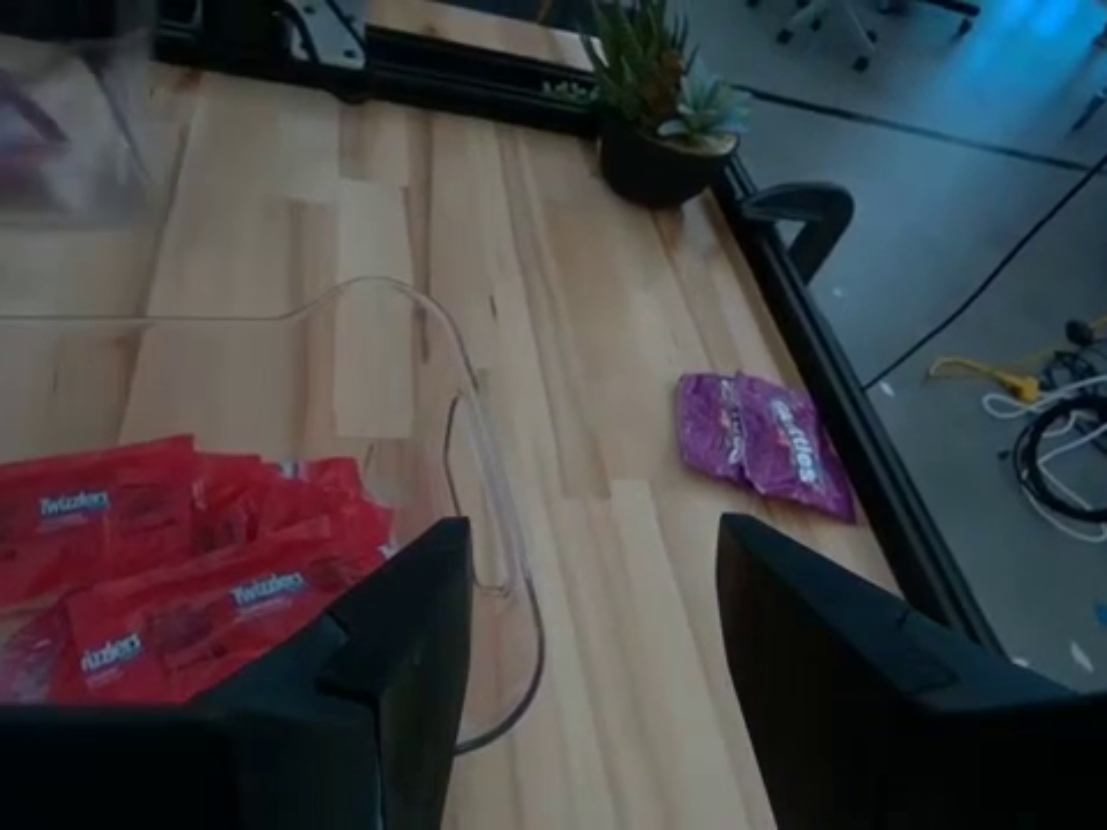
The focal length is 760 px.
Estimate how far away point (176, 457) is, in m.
0.305
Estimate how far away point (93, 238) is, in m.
0.393
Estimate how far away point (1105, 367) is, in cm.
237.5
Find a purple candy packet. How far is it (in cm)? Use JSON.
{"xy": [755, 441], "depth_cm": 41.6}
